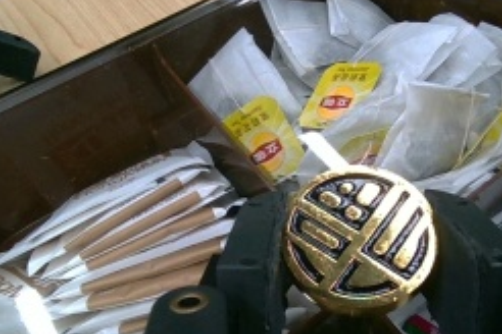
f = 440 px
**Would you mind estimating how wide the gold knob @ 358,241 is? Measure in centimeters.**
I'd put it at 2.8cm.

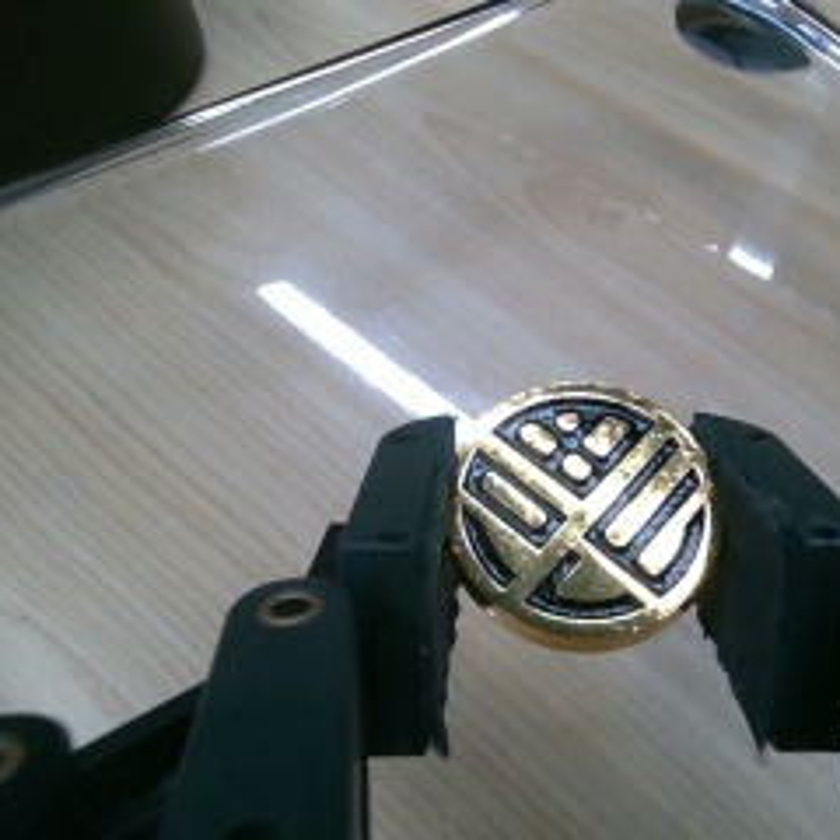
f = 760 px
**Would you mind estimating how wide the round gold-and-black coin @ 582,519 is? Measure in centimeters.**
I'd put it at 3.0cm.

